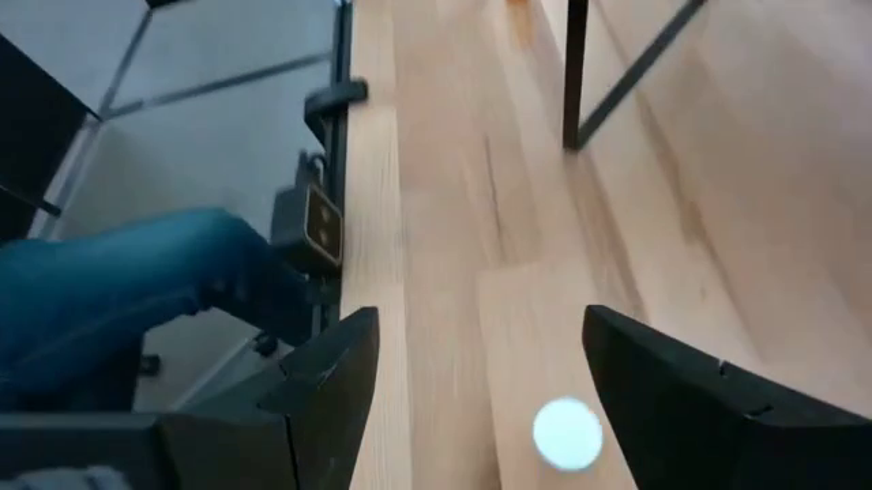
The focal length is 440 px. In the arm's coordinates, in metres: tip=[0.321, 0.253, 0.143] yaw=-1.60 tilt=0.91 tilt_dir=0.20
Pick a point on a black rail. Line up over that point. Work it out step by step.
Black rail: pixel (337, 147)
Where the gripper would land: (535, 414)
Gap right in the image ≈ -0.139 m
Gap up in the image ≈ 0.214 m
Image right, in the arm's axes = (cos(yaw), sin(yaw)) = (cos(-1.60), sin(-1.60)) = (-0.029, -1.000)
Image up, in the arm's axes = (-sin(yaw), cos(yaw)) = (1.000, -0.029)
Move = gap right · image right + gap up · image up = -0.139 · (-0.029, -1.000) + 0.214 · (1.000, -0.029) = (0.218, 0.133) m
Goal = tip + move = (0.321, 0.253) + (0.218, 0.133) = (0.539, 0.386) m
Distance to move = √(0.218² + 0.133²) = 0.255 m
Lined up before the move (within 0.02 m)? 0.255 ≥ 0.02, so no
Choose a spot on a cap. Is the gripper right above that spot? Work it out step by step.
Cap: pixel (568, 434)
Where the gripper would land: (535, 414)
Gap right in the image ≈ 0.016 m
Gap up in the image ≈ -0.017 m
Image right, in the arm's axes = (cos(yaw), sin(yaw)) = (cos(-1.60), sin(-1.60)) = (-0.029, -1.000)
Image up, in the arm's axes = (-sin(yaw), cos(yaw)) = (1.000, -0.029)
Move = gap right · image right + gap up · image up = 0.016 · (-0.029, -1.000) + (-0.017) · (1.000, -0.029) = (-0.017, -0.016) m
Goal = tip + move = (0.321, 0.253) + (-0.017, -0.016) = (0.304, 0.237) m
Distance to move = √((-0.017)² + (-0.016)²) = 0.023 m
Lined up (within 0.02 m)? 0.023 ≥ 0.02, so no
